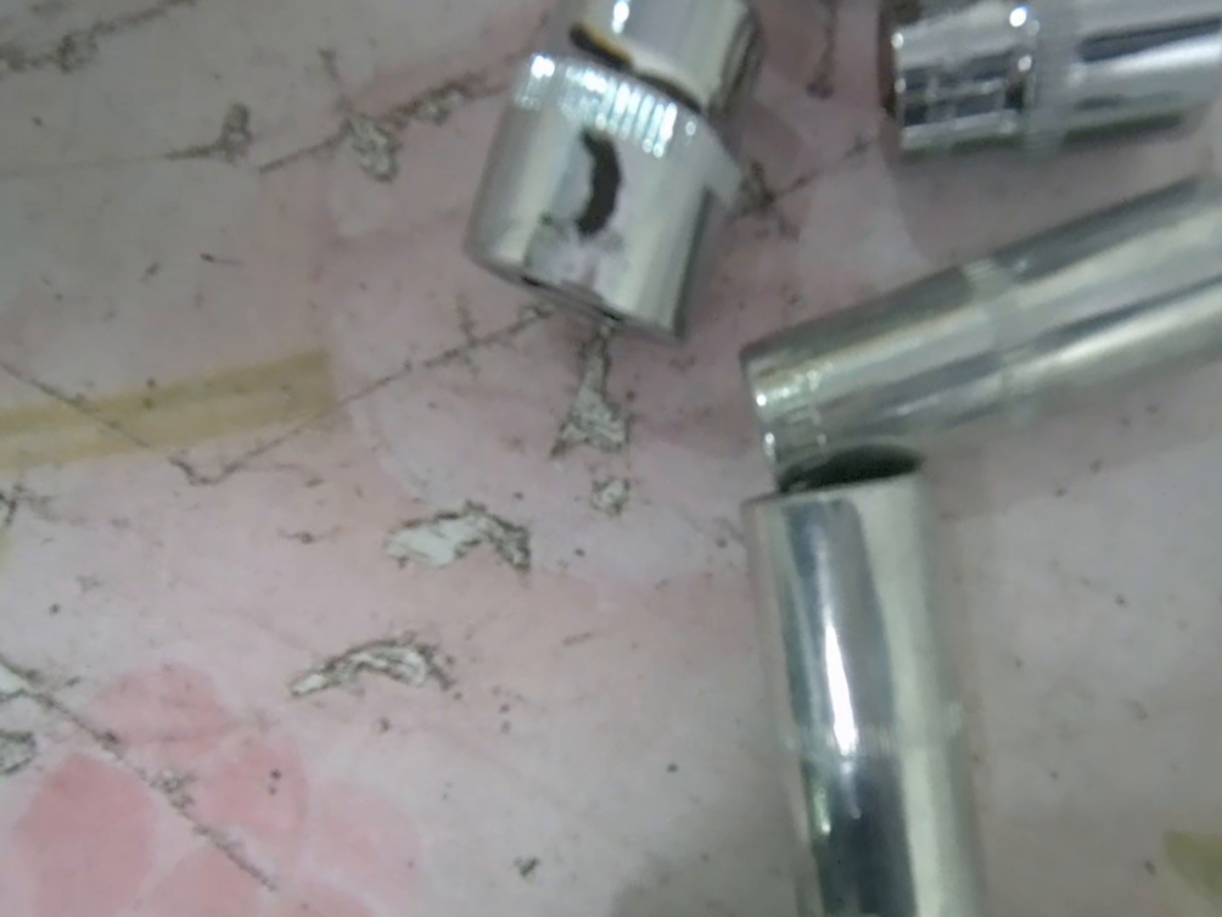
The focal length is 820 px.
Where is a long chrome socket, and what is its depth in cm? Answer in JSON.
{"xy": [841, 538], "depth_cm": 7.7}
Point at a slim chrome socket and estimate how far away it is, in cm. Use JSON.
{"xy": [1117, 300], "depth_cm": 7.5}
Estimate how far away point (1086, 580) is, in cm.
9.2
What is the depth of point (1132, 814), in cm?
9.3
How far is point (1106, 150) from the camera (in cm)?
8.8
